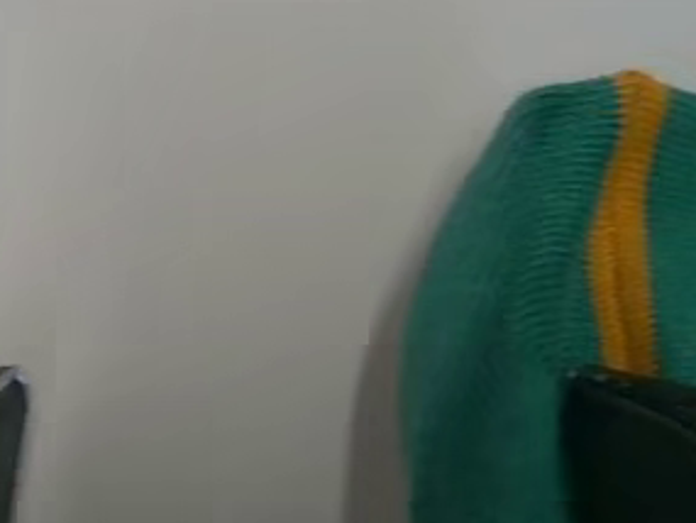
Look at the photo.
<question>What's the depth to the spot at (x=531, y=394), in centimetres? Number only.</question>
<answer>9.5</answer>
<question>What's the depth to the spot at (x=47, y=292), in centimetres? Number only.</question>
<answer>11.8</answer>
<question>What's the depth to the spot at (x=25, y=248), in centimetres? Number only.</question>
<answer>12.2</answer>
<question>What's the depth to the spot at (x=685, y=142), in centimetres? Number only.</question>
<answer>11.2</answer>
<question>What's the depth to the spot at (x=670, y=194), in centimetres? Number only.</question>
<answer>11.0</answer>
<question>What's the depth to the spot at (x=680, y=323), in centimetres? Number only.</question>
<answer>10.2</answer>
